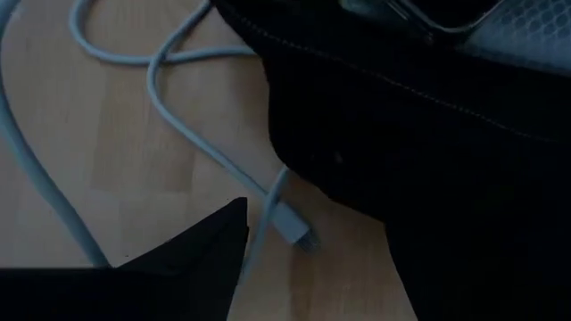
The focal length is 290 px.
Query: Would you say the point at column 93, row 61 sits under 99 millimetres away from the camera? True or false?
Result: False
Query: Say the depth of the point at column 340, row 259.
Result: 124 millimetres
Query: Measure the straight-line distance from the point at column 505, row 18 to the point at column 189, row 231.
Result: 120 millimetres
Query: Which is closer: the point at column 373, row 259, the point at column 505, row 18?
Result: The point at column 505, row 18
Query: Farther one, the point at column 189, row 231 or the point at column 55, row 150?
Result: The point at column 55, row 150
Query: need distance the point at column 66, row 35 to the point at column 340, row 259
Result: 165 millimetres
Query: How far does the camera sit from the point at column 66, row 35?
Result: 138 millimetres
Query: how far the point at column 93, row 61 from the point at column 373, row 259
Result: 158 millimetres
